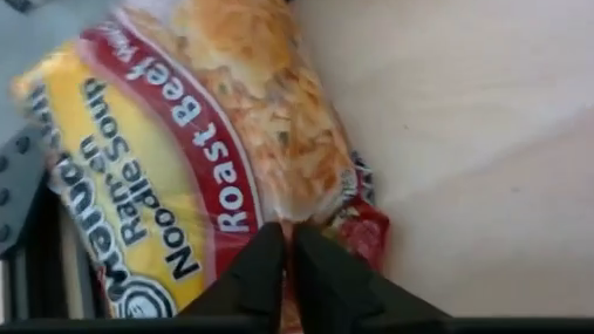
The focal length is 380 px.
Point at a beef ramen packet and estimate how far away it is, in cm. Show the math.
Pixel: (176, 103)
Opposite edges: (67, 204), (322, 92)
Size in the image = √((322 - 67)² + (204 - 92)²) = 279 px
True size ≈ 9.1 cm
Distance from the camera = focal length × true size / size in the image = 380 × 9.1 / 279 = 12.4 cm
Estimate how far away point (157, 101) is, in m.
0.118
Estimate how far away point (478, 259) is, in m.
0.103
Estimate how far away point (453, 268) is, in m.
0.105
